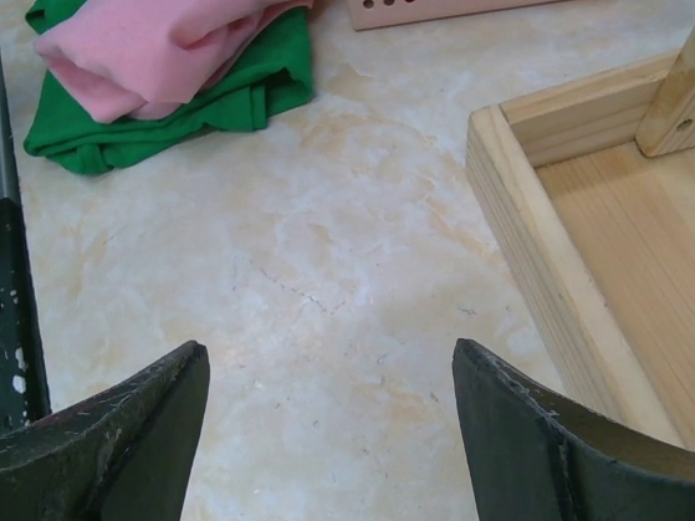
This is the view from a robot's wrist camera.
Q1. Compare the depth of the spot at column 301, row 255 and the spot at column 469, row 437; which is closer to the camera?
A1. spot at column 469, row 437

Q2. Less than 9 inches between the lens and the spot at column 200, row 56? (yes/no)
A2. No.

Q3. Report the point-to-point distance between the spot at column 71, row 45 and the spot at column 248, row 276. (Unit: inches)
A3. 6.7

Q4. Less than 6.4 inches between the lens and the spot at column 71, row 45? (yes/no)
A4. No.

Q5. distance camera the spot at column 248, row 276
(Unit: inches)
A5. 12.4

